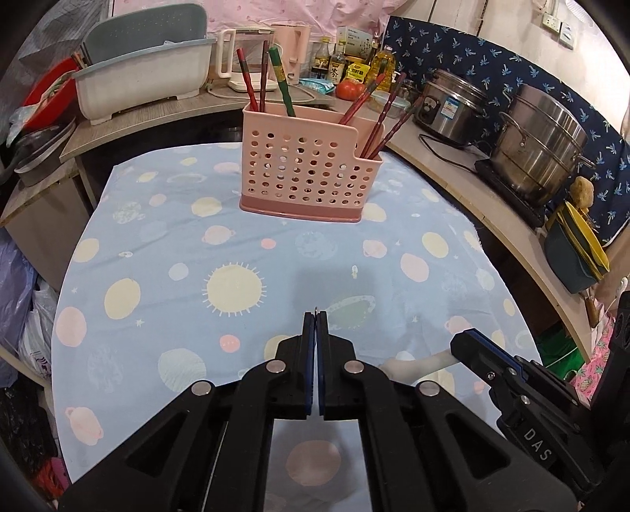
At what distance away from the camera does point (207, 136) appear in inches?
26.73

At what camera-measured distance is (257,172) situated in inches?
11.62

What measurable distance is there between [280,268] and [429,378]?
0.700ft

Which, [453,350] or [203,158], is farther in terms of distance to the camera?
[203,158]

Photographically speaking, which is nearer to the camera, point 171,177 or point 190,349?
point 190,349

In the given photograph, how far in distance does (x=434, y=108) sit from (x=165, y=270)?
2.929 feet

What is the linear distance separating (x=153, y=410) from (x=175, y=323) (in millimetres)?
94

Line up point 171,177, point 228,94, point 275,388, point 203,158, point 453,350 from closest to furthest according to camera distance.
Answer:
point 275,388
point 453,350
point 171,177
point 203,158
point 228,94

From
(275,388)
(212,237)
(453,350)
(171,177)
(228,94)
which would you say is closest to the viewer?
(275,388)

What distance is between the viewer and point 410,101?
2.805 feet

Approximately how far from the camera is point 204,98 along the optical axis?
507mm

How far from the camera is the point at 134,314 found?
20.1 cm

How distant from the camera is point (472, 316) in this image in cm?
28.8

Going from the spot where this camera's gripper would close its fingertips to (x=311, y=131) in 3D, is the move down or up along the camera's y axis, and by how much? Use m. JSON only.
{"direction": "up", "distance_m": 0.177}

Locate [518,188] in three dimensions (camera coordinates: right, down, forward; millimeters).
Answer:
(581, -194, 493)

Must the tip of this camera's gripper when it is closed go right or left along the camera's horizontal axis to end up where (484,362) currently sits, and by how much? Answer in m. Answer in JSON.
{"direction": "right", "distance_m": 0.100}

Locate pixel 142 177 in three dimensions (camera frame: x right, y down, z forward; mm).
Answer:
(-317, -143, 346)

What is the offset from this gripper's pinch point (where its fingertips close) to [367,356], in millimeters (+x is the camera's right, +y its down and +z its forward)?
(54, 68, 101)

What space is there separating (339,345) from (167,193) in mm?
367

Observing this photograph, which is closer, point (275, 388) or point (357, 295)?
point (275, 388)

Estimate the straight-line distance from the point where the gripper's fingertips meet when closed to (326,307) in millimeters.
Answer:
133

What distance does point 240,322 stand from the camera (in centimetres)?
22.9

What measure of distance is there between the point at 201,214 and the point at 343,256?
0.678 feet

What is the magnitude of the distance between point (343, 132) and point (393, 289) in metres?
0.200

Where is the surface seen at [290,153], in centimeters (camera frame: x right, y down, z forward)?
(-3.0, -12.3, 27.4)

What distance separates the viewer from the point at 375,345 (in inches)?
9.45

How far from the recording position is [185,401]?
5.7 cm
